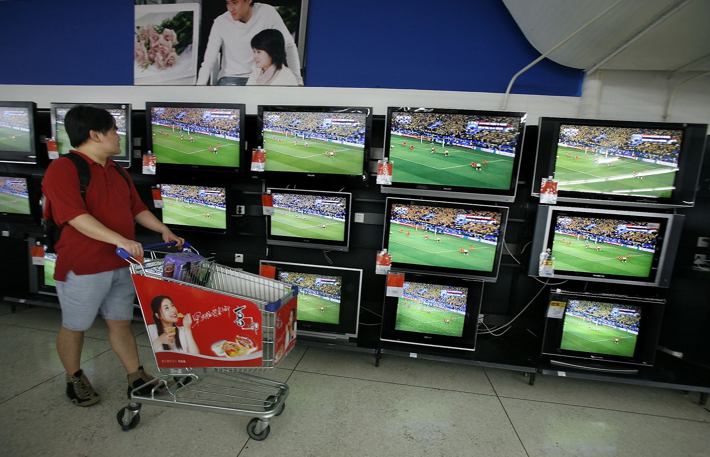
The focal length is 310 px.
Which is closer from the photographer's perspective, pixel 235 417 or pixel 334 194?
pixel 235 417

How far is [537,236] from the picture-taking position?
2.14 meters

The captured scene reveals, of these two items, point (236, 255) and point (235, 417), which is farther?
point (236, 255)

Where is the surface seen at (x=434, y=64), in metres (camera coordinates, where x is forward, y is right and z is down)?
(2.66, 0.68, -1.40)

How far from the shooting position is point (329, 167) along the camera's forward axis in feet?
7.73

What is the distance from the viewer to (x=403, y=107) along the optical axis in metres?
2.17

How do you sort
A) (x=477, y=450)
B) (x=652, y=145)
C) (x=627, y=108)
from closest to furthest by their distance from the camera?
(x=477, y=450) < (x=652, y=145) < (x=627, y=108)

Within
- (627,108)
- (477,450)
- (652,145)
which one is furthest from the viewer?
(627,108)

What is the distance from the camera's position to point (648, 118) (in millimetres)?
2490

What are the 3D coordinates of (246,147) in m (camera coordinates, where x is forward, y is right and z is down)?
(2.67, -0.93, -0.70)

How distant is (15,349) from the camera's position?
7.87 feet

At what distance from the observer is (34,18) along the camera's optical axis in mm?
3377

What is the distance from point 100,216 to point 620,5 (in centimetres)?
321

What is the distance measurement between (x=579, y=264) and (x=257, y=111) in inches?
104

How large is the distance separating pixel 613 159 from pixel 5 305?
18.2 ft

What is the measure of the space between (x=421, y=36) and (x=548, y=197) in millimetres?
1704

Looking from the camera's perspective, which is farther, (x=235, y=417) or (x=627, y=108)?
(x=627, y=108)

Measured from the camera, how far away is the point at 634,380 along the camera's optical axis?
2125mm

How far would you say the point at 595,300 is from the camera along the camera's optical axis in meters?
2.17

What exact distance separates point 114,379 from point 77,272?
895 mm

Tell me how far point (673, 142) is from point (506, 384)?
1.98 m

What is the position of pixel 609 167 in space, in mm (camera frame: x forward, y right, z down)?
(2088, 1714, -409)

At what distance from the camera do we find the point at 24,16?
11.1ft
